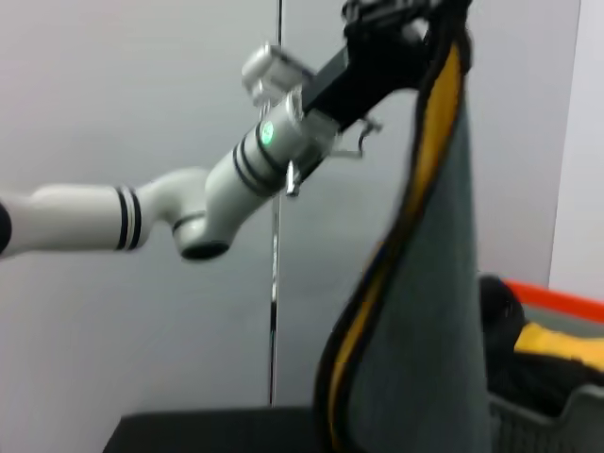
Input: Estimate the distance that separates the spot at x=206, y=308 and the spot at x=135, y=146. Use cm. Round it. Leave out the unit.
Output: 23
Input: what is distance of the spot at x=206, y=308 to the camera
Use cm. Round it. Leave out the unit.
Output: 76
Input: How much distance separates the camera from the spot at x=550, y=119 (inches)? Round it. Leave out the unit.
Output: 31
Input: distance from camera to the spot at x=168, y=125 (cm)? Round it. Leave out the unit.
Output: 72
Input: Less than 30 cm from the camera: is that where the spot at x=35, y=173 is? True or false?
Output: False.
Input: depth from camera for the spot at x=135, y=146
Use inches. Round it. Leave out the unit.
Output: 28
